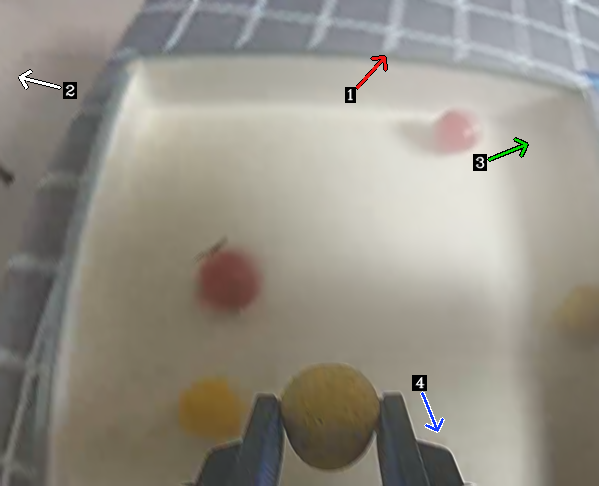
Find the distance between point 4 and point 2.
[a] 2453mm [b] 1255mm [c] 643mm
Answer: [b]
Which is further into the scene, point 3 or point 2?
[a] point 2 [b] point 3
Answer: [a]
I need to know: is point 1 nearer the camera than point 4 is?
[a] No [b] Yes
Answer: [a]
